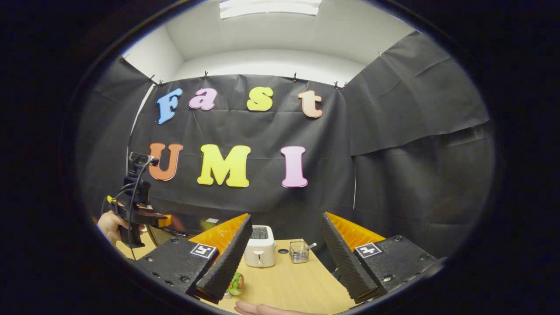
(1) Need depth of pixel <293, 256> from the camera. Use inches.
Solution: about 21.0 in
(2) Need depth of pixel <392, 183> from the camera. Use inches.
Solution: about 24.4 in
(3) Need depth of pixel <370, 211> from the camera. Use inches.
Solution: about 29.3 in
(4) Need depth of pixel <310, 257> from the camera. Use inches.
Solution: about 22.7 in
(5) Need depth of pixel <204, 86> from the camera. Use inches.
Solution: about 35.4 in
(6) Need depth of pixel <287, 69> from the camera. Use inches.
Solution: about 43.2 in
